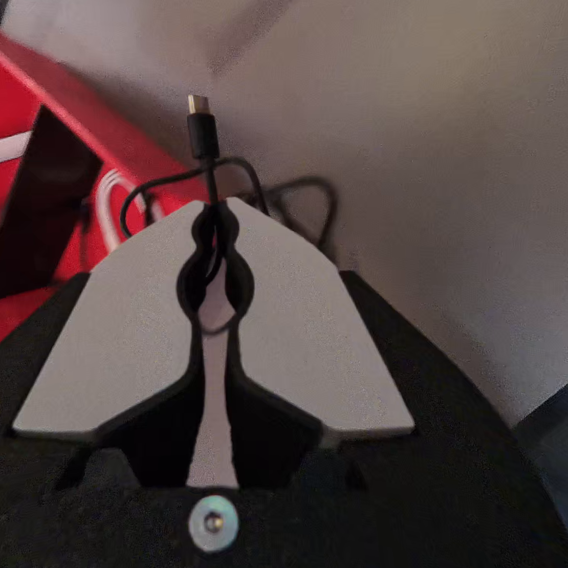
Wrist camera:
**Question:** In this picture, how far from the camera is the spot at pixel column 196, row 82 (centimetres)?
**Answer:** Estimated at 28.4 cm.

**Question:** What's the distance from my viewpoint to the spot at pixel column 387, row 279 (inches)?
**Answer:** The spot at pixel column 387, row 279 sits about 9.5 in away.

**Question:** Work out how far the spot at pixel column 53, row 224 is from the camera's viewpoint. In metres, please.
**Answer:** Maybe 0.330 m.

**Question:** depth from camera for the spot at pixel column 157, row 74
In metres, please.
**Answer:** Somewhere near 0.300 m.

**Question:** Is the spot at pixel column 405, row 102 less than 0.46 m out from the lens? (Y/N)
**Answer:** Y

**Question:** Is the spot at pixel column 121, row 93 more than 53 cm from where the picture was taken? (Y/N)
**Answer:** N

